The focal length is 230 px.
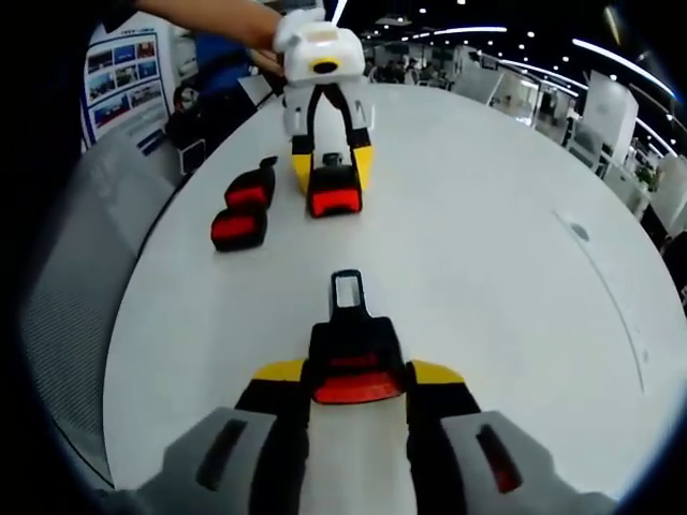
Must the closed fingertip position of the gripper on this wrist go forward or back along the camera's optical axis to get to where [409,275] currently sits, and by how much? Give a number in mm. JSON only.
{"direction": "forward", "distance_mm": 46}

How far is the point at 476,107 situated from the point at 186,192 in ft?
3.62

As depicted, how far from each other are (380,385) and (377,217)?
0.517 feet

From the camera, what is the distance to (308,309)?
156mm

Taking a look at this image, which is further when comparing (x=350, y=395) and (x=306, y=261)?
(x=306, y=261)

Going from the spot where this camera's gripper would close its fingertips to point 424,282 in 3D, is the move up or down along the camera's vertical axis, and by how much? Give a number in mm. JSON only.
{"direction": "up", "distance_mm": 46}

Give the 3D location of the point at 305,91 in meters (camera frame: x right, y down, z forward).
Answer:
(-0.050, -0.181, 0.187)

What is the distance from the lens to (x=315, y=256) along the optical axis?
0.19 meters

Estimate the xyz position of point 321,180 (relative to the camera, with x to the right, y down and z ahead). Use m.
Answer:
(-0.030, -0.079, 0.209)

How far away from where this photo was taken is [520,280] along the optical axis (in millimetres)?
161

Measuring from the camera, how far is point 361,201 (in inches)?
8.12

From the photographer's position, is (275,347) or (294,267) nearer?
(275,347)

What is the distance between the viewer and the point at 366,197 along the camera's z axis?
0.24 meters

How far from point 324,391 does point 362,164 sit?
0.21 m

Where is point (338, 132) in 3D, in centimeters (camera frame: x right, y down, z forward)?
(-2.7, -25.8, 39.7)

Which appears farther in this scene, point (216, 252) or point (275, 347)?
point (216, 252)

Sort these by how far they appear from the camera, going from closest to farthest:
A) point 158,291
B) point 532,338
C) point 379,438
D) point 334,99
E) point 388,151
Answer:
1. point 379,438
2. point 532,338
3. point 158,291
4. point 334,99
5. point 388,151

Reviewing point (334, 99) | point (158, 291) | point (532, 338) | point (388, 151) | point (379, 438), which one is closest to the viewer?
point (379, 438)

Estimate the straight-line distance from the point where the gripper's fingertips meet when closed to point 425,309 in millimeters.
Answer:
62

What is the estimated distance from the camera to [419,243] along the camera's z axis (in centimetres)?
19.3

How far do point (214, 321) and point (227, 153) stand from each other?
39.5 cm

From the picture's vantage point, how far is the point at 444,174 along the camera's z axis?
0.28 metres

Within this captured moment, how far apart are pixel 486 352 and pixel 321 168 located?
0.754 feet

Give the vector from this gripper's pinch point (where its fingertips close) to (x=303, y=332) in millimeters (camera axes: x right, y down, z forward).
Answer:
(-37, -15, 19)

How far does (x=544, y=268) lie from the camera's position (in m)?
0.17

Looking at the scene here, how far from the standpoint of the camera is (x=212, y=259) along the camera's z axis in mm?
192

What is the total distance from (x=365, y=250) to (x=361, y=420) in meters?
0.13
